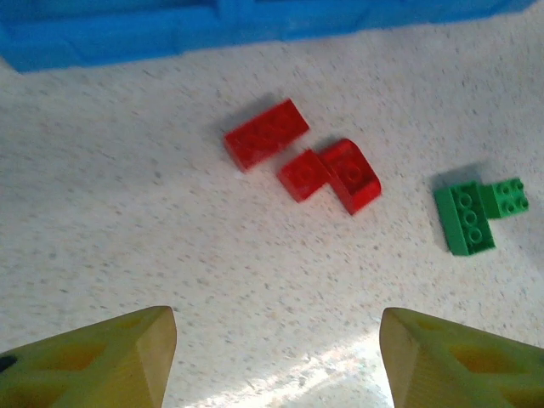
How long is the green lego at (467, 231), as best you can tell? I need it in cm.
6.3 centimetres
Is it the green lego at (467, 231) or the bright blue plastic tray that's farther from the camera?
the green lego
